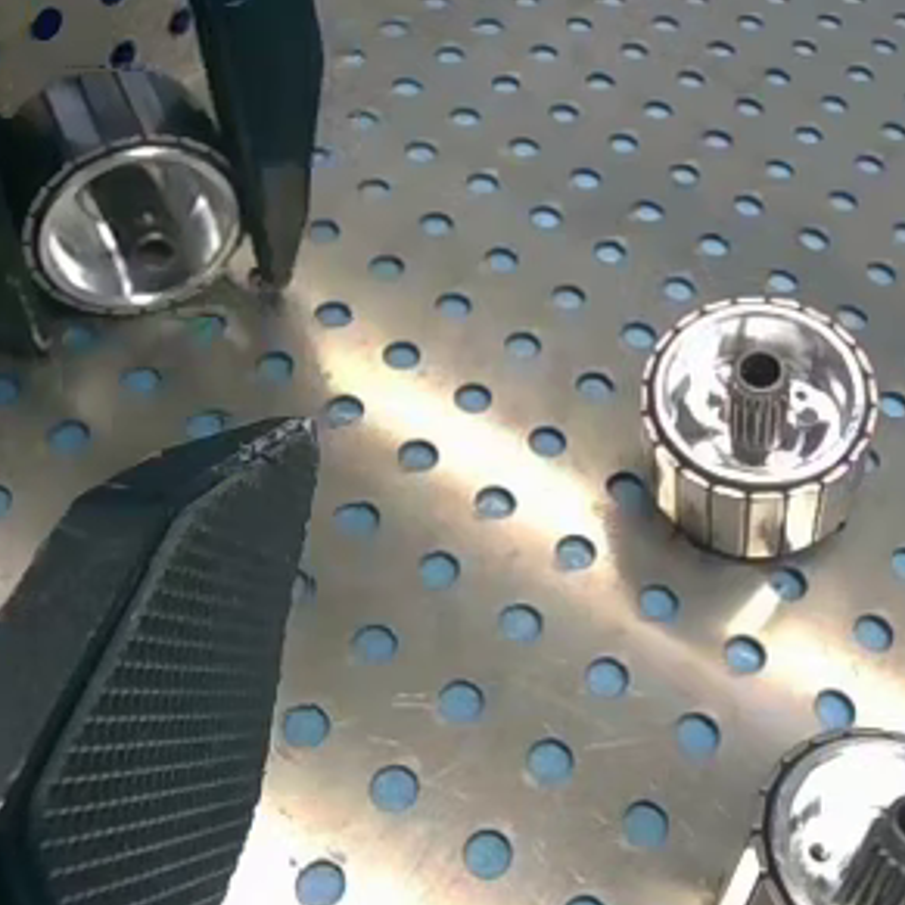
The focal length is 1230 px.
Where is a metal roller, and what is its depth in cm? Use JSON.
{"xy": [757, 387], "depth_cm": 19.7}
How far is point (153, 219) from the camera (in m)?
0.221
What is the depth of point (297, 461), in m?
0.095
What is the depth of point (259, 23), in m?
0.196
